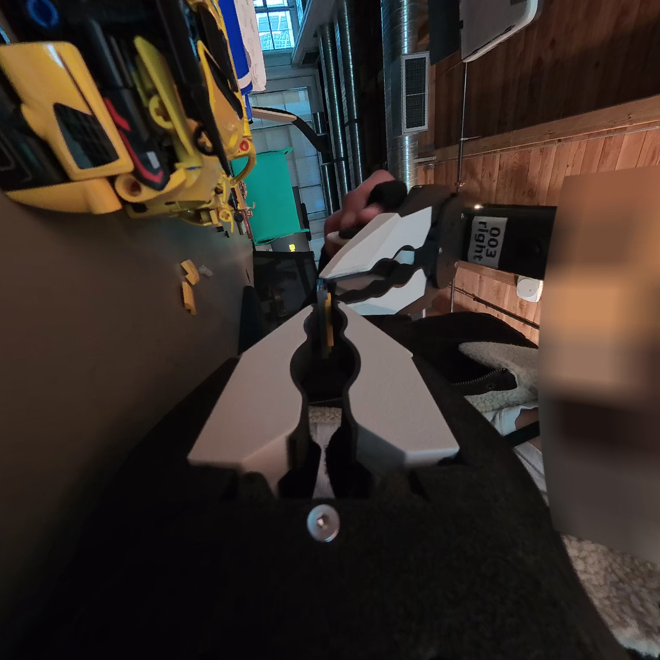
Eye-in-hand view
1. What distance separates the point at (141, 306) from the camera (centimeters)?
~12 cm
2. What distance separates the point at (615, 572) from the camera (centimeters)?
~17 cm
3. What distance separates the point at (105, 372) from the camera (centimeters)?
~9 cm
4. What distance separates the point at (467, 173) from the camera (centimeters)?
~351 cm
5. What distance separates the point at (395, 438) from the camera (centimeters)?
~7 cm
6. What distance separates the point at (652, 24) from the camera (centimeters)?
~175 cm
